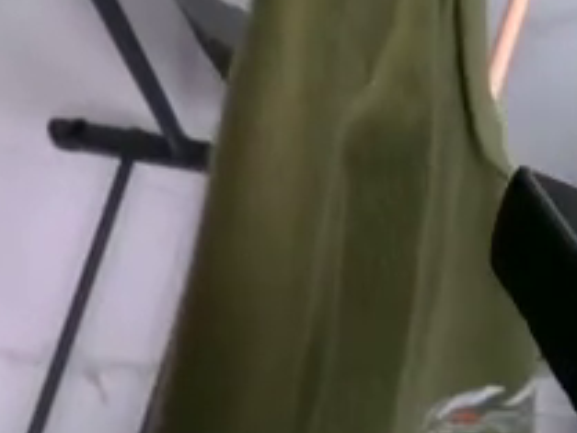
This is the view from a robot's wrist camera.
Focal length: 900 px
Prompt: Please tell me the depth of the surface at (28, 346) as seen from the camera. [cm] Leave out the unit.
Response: 114.8

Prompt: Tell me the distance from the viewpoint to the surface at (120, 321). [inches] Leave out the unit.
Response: 45.2

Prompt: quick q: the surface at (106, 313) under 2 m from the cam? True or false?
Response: true

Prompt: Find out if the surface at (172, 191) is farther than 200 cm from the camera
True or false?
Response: false

